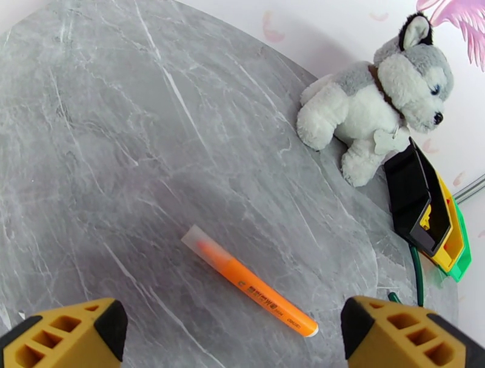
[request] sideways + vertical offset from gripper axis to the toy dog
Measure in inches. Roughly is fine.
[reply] The gripper is lined up with the toy dog once it moves 6 in to the right and 2 in up.
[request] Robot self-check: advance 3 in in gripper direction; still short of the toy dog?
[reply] Yes.
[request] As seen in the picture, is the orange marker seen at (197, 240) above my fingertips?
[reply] Yes.
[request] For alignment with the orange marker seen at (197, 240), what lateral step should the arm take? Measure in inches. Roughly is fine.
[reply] Centering the tool tip on the orange marker calls for a sideways translation of 1 in to the left.
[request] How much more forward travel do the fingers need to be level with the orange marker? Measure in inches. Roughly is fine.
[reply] Looking down the gripper's axis, the fingertips are behind the orange marker by 3 in.
